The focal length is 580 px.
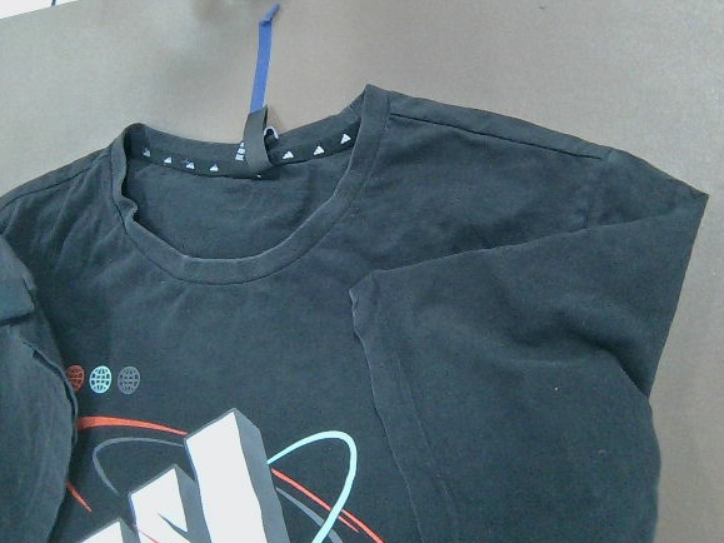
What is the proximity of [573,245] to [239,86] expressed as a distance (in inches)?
9.90

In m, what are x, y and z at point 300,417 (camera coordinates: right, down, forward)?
(-0.035, 0.083, 0.327)

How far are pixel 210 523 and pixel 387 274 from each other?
0.573ft

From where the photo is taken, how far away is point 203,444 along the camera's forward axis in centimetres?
34.4

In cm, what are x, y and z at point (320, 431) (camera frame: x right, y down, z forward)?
(-2.3, 8.9, 32.1)

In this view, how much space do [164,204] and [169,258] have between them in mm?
41

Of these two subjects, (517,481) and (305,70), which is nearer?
(517,481)

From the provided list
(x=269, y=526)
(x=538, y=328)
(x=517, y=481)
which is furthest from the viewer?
(x=269, y=526)

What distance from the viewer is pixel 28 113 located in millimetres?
475

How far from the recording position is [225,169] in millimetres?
387

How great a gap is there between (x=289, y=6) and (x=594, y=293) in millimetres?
285

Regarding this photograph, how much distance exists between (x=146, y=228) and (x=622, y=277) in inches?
11.82

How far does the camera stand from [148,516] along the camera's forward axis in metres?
0.344

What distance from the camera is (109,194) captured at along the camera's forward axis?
41.2 cm

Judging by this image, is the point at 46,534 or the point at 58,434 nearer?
the point at 46,534

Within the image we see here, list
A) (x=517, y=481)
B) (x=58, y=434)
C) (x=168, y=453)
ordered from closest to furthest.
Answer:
(x=517, y=481)
(x=168, y=453)
(x=58, y=434)

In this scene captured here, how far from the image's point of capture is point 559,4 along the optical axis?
1.114ft

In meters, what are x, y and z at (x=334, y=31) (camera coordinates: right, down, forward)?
(-0.018, -0.161, 0.389)

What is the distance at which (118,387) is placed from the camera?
374 mm

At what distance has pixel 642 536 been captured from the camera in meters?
0.234

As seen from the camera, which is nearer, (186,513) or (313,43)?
(186,513)

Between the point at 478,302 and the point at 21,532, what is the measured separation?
314 millimetres

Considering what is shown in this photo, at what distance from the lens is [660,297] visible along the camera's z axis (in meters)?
0.273
